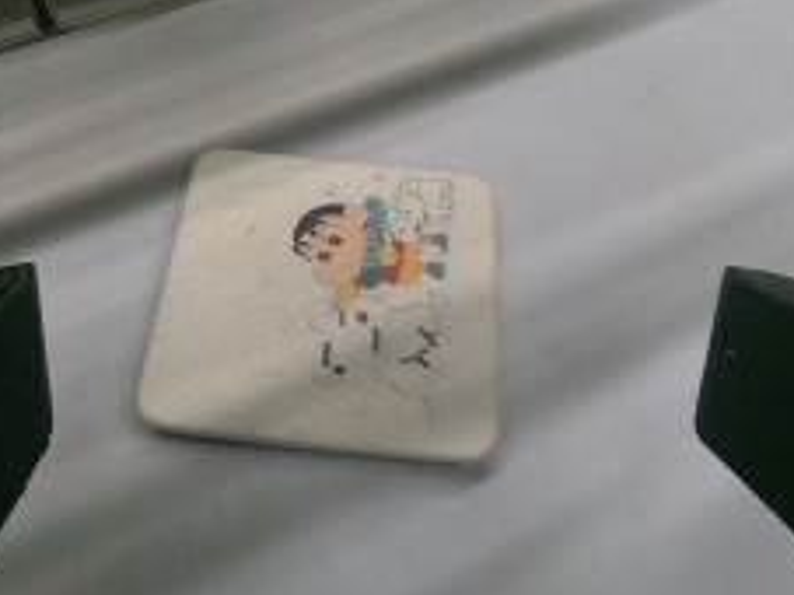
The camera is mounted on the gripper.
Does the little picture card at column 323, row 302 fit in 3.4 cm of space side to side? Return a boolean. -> false
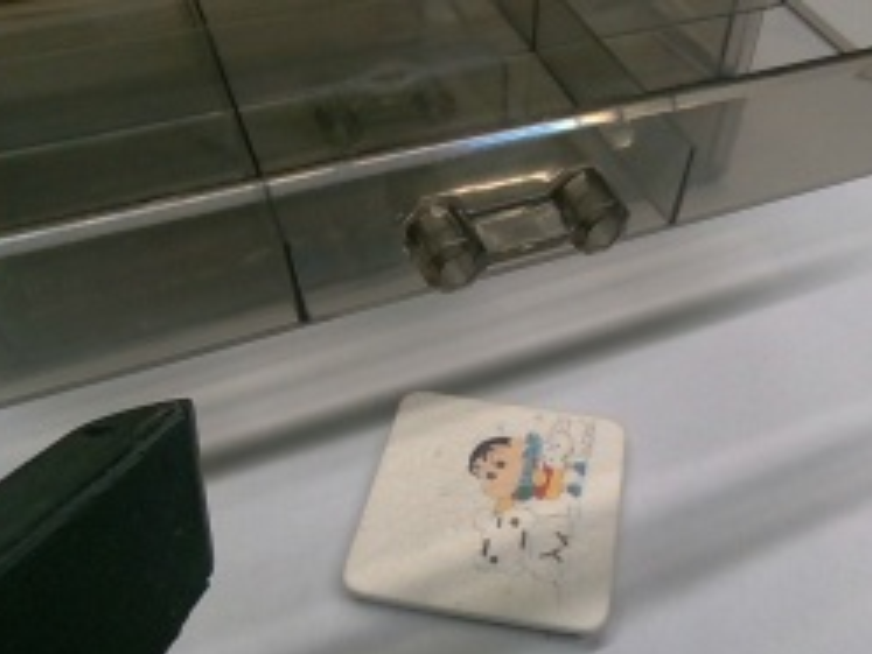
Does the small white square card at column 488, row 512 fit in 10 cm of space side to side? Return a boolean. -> true
